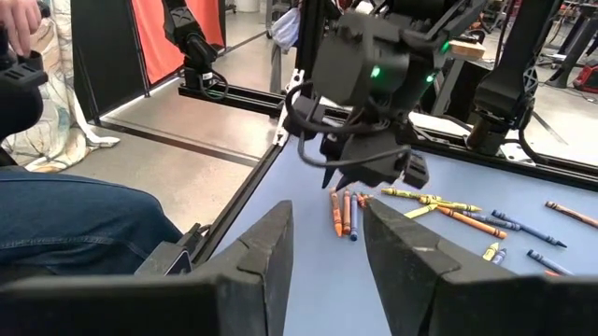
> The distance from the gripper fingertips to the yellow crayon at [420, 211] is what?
Roughly 36.5 cm
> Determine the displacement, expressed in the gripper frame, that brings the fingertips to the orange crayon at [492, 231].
25.3 cm right, 16.9 cm down, 25.2 cm forward
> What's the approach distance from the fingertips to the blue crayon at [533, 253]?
Roughly 22.2 cm
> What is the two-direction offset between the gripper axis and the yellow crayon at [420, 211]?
16.6 cm right, 15.6 cm down
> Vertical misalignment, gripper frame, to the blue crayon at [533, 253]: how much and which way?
18.1 cm down
